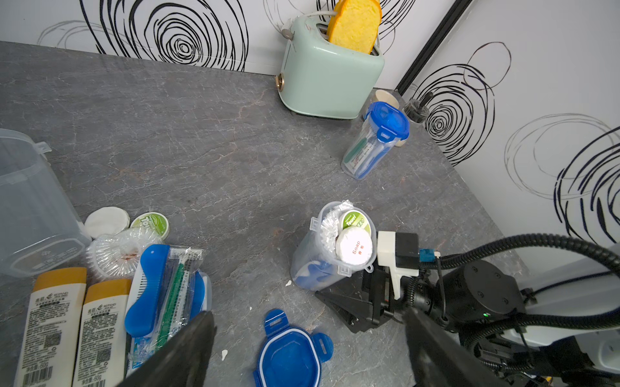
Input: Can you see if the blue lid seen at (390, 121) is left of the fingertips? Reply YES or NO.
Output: NO
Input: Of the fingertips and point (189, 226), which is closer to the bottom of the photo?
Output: The fingertips are nearer the bottom of the photo than point (189, 226).
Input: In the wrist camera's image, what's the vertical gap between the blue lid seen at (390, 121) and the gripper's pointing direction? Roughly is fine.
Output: Offset is 2 centimeters up.
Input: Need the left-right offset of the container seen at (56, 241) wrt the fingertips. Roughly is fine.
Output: For the container seen at (56, 241): 26 centimeters to the left.
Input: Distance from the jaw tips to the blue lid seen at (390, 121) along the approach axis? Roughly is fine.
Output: About 36 centimeters along the axis.
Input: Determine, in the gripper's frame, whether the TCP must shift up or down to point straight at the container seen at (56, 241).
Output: In the gripper's own frame, pointing straight at the container seen at (56, 241) requires the gripper to move down.
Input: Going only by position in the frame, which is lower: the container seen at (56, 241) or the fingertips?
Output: In the frame, the fingertips appear lower than the container seen at (56, 241).
